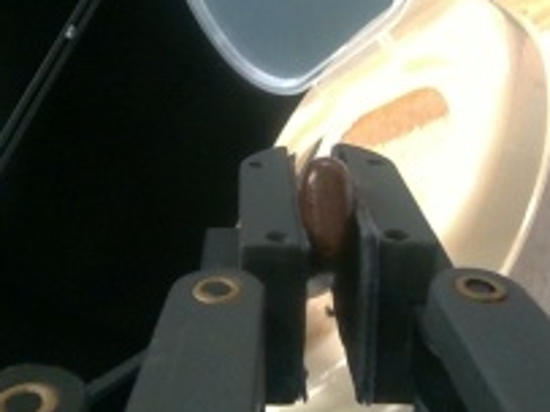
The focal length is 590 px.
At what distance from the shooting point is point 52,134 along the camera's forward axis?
1.17m

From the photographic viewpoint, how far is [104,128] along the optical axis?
121.2cm

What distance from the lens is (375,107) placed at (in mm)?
271

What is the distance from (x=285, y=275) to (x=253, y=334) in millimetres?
17

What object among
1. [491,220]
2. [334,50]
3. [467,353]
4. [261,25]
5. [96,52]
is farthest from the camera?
[96,52]

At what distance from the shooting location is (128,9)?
4.083 feet

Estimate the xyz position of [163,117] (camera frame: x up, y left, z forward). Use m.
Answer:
(0.193, 0.243, 1.270)

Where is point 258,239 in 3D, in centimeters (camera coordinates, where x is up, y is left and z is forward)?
(-0.4, 0.2, 8.1)

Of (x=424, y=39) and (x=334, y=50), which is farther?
(x=334, y=50)

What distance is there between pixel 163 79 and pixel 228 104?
6.24 inches

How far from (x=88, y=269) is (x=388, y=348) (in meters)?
1.18

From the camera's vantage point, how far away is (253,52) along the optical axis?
333mm

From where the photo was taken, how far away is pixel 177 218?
127.8 cm

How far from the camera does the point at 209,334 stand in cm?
6.4

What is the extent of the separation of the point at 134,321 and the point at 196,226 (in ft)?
0.78

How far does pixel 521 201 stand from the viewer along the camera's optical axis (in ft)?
0.57

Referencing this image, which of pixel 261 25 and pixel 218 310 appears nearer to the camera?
pixel 218 310

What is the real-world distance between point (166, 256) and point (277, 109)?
431mm

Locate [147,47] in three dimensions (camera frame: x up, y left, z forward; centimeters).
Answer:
(34.8, 28.0, 126.1)

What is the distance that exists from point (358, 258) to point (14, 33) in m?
1.24

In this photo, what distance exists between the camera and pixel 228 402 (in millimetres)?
55

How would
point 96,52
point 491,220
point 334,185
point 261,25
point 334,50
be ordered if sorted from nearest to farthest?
point 334,185
point 491,220
point 334,50
point 261,25
point 96,52
